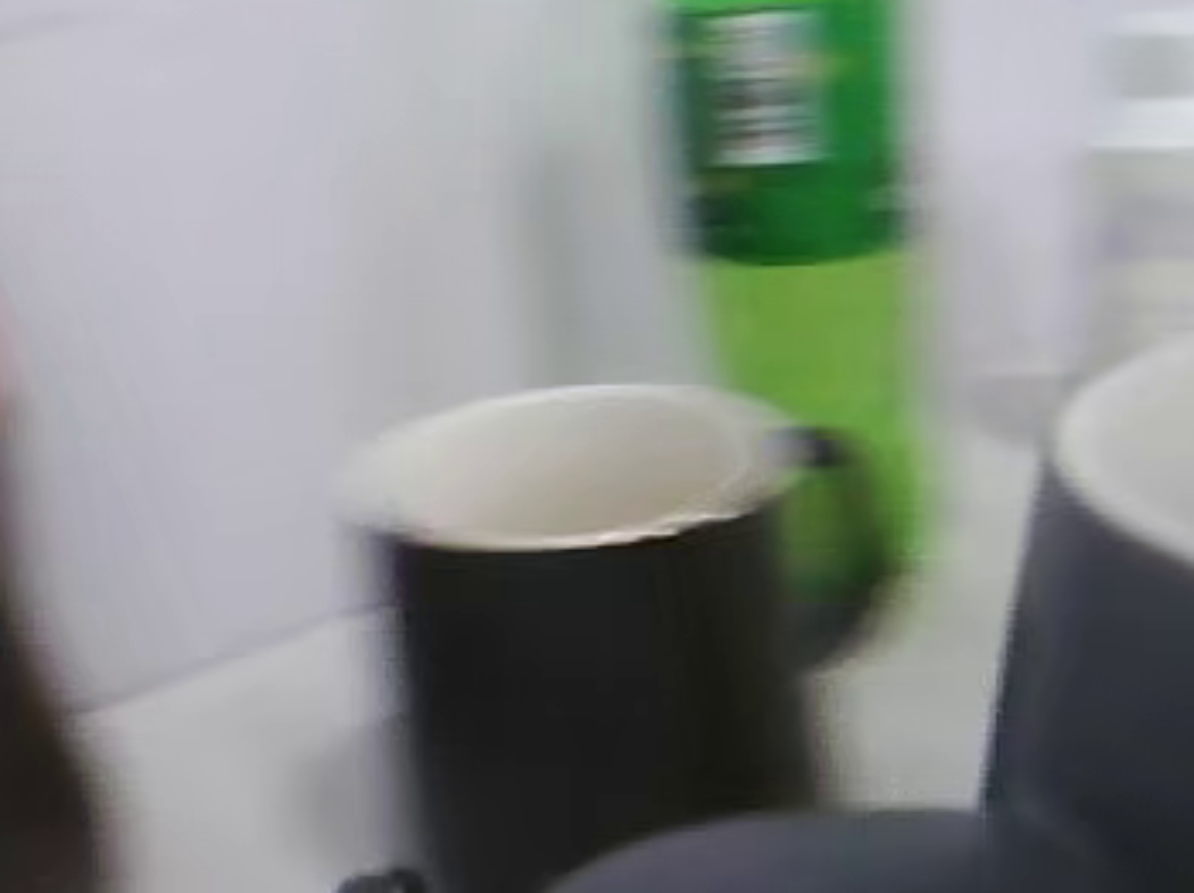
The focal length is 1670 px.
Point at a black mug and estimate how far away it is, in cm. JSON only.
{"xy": [605, 639], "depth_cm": 28.8}
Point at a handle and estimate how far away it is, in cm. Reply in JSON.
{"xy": [861, 560], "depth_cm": 36.8}
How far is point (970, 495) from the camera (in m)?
0.502
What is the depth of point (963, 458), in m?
0.527
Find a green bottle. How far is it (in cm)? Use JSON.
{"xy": [786, 32], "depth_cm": 38.2}
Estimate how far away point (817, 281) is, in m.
0.403
